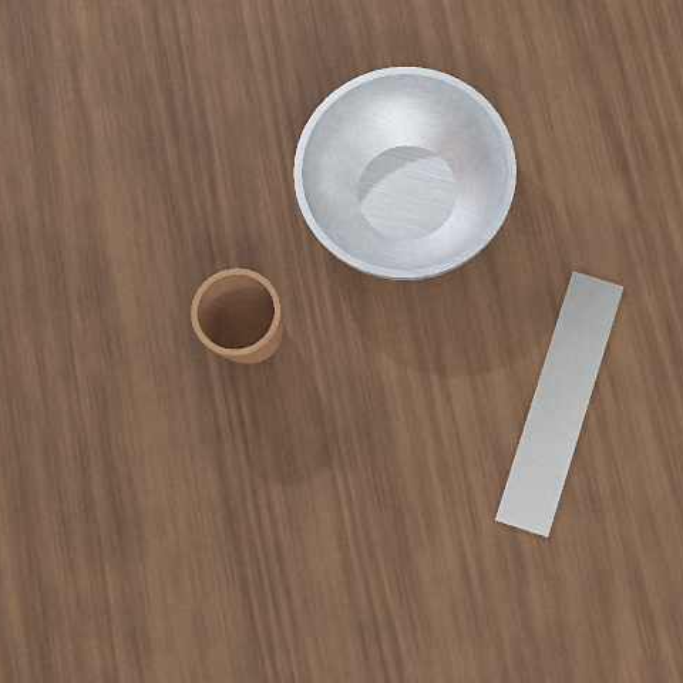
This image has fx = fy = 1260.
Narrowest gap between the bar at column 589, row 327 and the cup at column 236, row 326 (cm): 16.1 cm
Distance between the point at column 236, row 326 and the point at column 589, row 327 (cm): 22.2 cm
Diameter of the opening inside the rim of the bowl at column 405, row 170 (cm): 12.7 cm
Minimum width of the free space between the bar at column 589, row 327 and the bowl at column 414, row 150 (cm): 5.9 cm
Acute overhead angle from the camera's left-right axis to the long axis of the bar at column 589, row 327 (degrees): 71°
